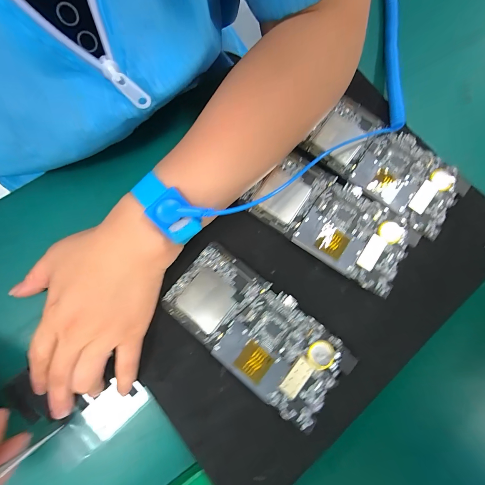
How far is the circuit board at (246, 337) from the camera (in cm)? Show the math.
Edge pixels: (186, 269), (326, 395)
Physical span ≈ 15.5 cm
Span in the image = √((326 - 186)² + (395 - 269)²) = 188 px
Focal length ≈ 270 px
Depth = focal length · physical span / span in the image = 270 · 15.5 / 188 = 22.3 cm
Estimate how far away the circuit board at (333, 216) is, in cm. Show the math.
Edge pixels: (254, 184), (396, 275)
Physical span ≈ 15.3 cm
Span in the image = √((396 - 254)² + (275 - 184)²) = 169 px
Depth = focal length · physical span / span in the image = 270 · 15.3 / 169 = 24.4 cm
